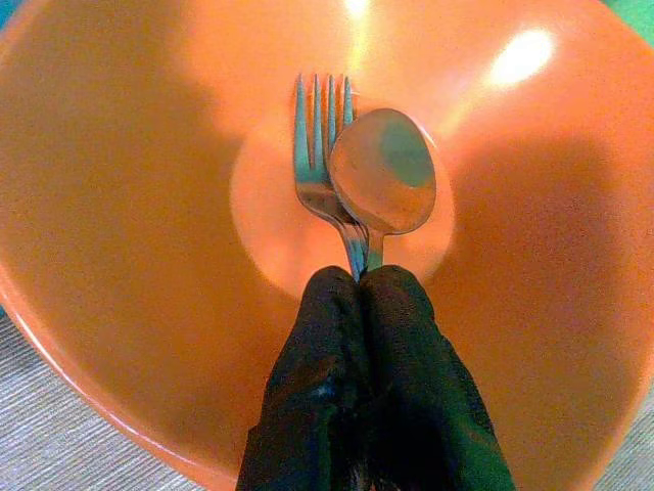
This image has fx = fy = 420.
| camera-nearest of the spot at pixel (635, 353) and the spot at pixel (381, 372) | The spot at pixel (381, 372). |
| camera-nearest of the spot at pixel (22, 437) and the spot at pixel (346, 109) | The spot at pixel (22, 437). |
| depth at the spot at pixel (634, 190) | 136mm. |
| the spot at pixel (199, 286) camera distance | 126mm. |
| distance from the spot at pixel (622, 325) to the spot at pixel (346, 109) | 111mm. |
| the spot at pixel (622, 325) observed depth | 122mm. |
